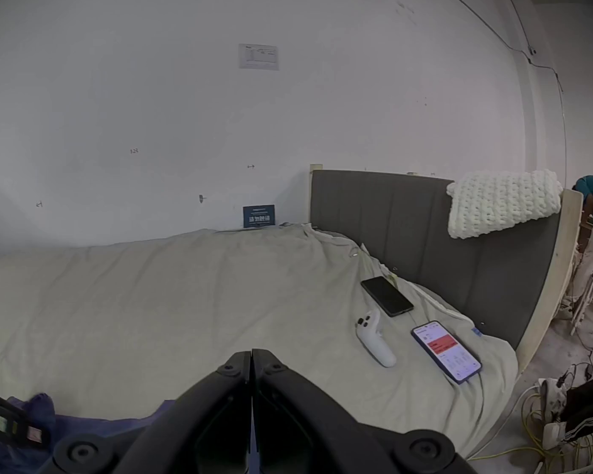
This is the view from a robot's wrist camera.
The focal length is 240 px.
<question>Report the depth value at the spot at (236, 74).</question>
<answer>1064 millimetres</answer>
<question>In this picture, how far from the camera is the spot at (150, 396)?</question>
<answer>267 millimetres</answer>
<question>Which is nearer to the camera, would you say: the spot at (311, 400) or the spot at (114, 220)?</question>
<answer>the spot at (311, 400)</answer>
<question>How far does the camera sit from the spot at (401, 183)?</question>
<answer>658 millimetres</answer>
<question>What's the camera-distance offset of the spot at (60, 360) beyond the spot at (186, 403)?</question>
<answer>207 millimetres</answer>
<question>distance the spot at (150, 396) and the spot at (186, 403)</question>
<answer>343 millimetres</answer>
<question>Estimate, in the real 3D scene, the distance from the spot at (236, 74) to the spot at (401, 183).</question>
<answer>1007 millimetres</answer>
